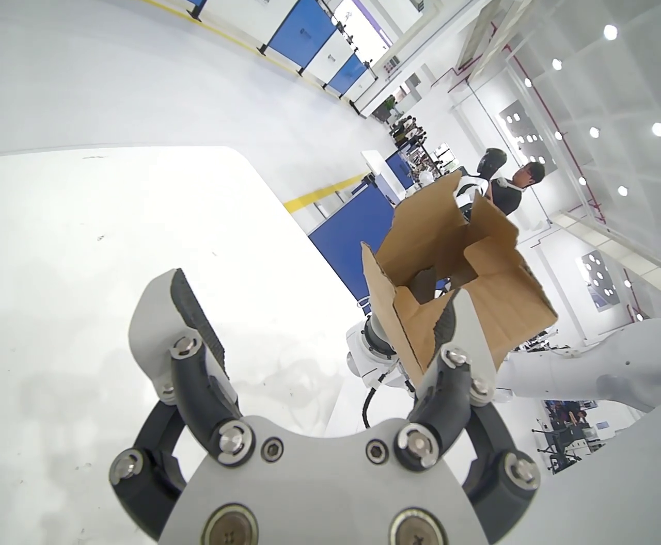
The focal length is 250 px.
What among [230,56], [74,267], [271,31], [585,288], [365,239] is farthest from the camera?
[585,288]

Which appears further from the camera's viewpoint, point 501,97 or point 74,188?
point 501,97

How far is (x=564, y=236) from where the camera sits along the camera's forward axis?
5569mm

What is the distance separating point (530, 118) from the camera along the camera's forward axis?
5.618 m

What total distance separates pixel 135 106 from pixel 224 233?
1570 mm

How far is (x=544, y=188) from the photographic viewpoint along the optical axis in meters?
5.862

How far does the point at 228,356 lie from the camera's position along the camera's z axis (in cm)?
36.8

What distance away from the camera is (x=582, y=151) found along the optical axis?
16.669ft

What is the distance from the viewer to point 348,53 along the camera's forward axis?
4536 mm

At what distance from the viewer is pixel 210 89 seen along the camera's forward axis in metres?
2.065

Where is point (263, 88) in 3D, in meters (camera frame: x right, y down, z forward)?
(-0.726, -2.363, 2.965)

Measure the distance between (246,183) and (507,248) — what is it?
0.591 metres

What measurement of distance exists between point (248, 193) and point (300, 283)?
0.252 m

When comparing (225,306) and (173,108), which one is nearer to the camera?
(225,306)

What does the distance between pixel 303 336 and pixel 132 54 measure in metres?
2.338

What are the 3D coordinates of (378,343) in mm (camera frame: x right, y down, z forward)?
(73, 84, 319)

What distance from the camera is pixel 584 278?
535.6cm

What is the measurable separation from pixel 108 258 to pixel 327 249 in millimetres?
1051

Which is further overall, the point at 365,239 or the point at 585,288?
the point at 585,288

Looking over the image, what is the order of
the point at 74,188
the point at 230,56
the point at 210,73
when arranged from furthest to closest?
the point at 230,56 > the point at 210,73 > the point at 74,188

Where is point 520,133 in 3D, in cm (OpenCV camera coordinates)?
(491.5, -361.8, 578.0)

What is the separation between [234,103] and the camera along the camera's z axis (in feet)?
7.413

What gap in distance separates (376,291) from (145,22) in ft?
10.150
